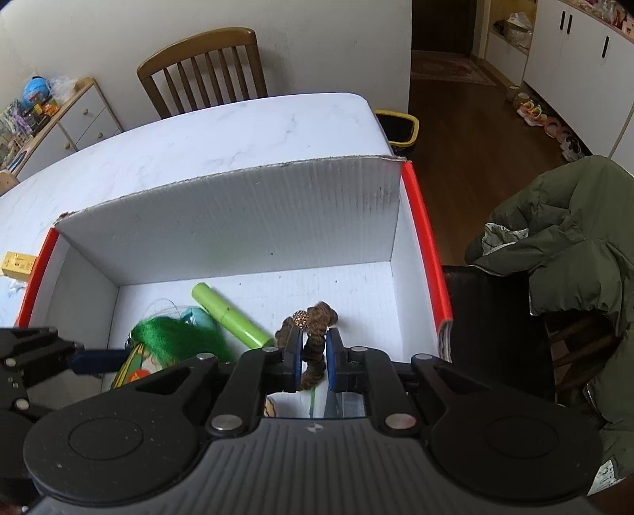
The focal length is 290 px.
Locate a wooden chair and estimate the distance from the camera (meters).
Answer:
(206,67), 0.837 meters

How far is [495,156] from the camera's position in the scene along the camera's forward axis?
1.30 metres

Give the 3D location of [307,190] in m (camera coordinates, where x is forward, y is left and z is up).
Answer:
(0.172, 0.004, 0.044)

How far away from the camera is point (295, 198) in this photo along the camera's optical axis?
177 mm

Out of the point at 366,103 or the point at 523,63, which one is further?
the point at 523,63

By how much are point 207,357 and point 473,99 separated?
2.23 metres

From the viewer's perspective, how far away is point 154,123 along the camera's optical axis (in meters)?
0.43

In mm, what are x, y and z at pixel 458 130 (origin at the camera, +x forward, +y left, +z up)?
(1428, -823, 764)

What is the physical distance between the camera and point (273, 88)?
1011 mm

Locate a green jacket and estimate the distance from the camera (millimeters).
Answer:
[555, 238], 364 millimeters

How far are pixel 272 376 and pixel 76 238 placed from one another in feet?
0.72

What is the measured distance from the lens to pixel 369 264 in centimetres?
23.8

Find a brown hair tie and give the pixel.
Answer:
(317, 317)

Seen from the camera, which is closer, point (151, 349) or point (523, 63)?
point (151, 349)

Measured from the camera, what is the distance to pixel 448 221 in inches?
44.01

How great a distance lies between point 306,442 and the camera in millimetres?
50

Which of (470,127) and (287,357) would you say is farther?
(470,127)

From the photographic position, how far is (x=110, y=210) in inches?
6.83

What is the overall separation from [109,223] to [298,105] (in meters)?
0.31

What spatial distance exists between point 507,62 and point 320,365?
8.821 ft
